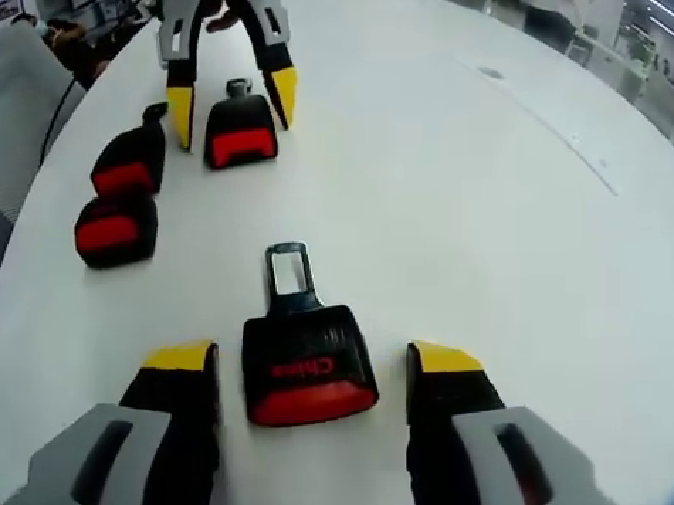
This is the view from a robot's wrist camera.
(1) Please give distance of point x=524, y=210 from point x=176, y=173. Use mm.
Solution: 280 millimetres.
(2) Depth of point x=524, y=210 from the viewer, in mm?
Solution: 206 millimetres.
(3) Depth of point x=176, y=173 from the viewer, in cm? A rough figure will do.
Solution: 21 centimetres.
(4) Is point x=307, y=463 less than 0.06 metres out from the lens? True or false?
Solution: False.
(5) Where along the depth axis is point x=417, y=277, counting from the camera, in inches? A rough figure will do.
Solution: 7 inches.
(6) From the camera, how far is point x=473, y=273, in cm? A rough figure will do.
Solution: 17 centimetres.
